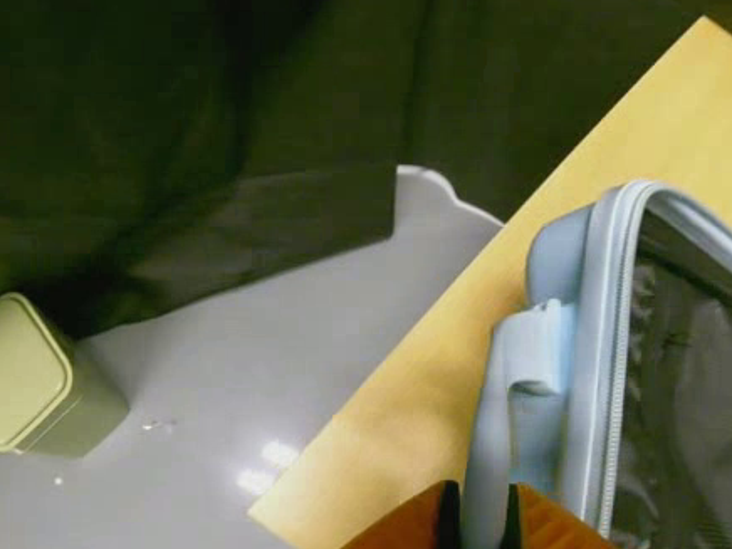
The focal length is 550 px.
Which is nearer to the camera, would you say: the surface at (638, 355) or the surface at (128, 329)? surface at (638, 355)
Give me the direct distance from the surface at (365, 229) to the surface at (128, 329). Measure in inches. 20.7
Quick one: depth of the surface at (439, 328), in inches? 11.9
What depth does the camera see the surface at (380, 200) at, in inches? 41.2
